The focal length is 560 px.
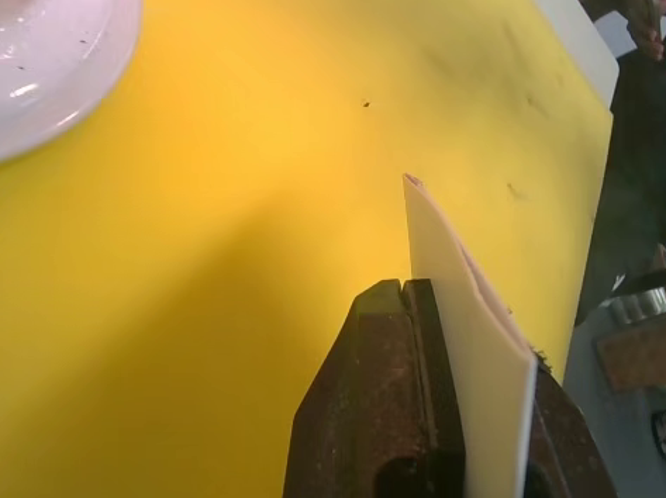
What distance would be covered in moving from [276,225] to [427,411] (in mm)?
86

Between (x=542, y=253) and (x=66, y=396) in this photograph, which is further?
(x=542, y=253)

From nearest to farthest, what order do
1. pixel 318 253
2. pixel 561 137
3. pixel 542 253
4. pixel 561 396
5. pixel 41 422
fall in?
pixel 561 396, pixel 41 422, pixel 318 253, pixel 542 253, pixel 561 137

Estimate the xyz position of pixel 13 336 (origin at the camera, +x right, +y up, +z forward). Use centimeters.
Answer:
(-5.2, -1.4, 9.3)

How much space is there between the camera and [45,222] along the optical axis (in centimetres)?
10.4

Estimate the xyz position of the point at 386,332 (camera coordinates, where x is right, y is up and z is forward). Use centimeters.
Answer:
(0.7, -1.1, 7.1)

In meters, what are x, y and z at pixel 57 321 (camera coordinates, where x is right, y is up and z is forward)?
(-0.047, -0.013, 0.098)

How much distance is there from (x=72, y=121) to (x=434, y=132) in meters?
0.14

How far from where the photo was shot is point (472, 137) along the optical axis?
22.9cm

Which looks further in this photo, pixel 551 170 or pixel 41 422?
pixel 551 170

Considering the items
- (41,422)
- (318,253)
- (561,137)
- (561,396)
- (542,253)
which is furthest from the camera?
(561,137)

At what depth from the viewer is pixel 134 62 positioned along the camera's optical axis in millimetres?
129

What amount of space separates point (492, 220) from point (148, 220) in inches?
5.49

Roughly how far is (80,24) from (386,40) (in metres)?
0.13

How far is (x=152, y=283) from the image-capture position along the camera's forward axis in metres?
0.11

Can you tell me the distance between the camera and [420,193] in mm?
98

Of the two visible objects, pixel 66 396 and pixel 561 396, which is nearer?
pixel 561 396

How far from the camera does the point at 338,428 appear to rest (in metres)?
0.06

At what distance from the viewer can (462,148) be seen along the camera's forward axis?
220 millimetres

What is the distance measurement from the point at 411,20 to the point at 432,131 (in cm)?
5.9

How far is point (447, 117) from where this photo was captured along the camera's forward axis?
222 mm

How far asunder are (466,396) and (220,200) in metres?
0.09

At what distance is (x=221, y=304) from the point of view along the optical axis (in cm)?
12.1
